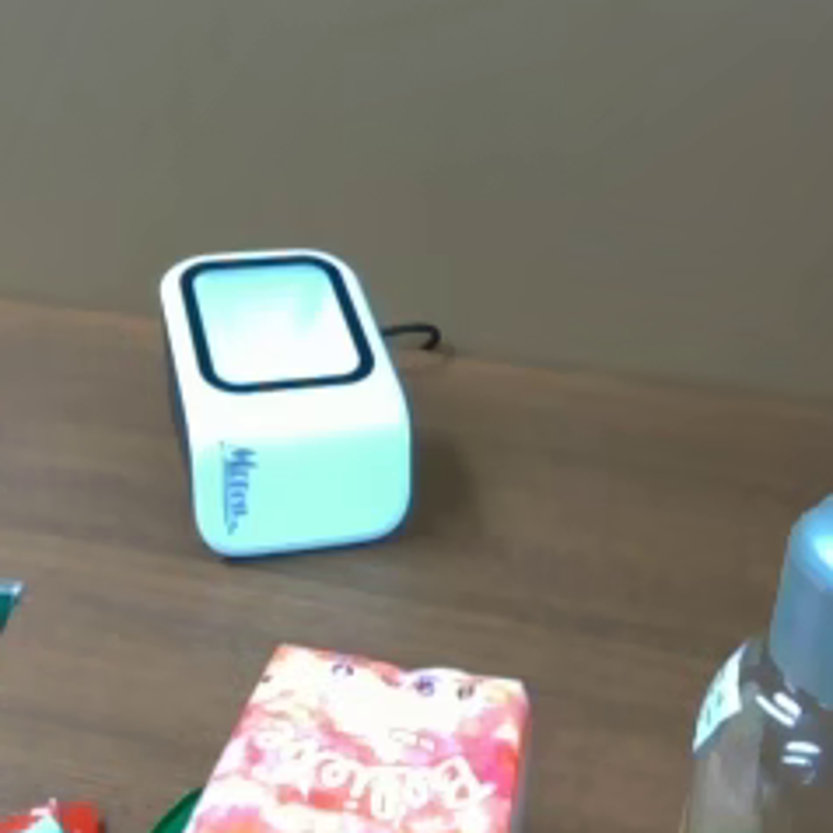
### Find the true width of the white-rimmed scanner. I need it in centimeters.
8.9

